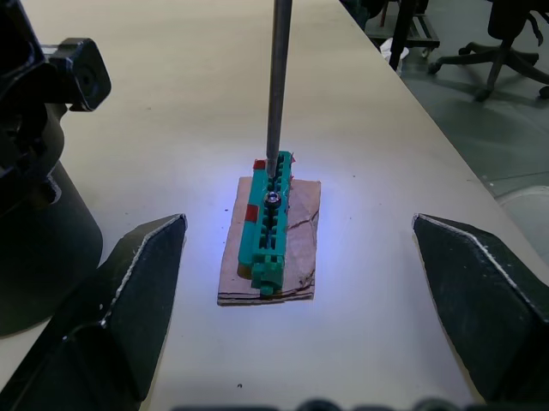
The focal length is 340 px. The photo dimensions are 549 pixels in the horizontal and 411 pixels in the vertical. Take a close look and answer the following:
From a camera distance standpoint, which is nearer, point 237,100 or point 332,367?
point 332,367

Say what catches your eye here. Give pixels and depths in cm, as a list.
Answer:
- green block [268, 222]: 9.6 cm

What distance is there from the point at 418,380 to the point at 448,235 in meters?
0.035

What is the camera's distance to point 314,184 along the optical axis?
0.405 ft

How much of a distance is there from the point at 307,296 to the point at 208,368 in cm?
3.1

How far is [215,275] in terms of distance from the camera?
99 mm

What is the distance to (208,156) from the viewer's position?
138 mm

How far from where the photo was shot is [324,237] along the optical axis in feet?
0.354

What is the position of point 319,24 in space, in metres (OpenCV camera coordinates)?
(0.033, -0.133, 0.250)

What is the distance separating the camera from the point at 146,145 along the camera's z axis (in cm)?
14.4

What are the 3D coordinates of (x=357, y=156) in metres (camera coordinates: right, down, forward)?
(0.033, -0.019, 0.136)

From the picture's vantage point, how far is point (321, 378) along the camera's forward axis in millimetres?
78

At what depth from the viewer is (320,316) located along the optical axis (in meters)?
0.089

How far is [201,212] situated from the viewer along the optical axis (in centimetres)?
11.7

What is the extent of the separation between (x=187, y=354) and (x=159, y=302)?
0.014m

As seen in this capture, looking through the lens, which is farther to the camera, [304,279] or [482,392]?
[304,279]

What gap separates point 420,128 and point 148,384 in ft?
0.462

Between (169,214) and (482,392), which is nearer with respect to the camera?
(482,392)
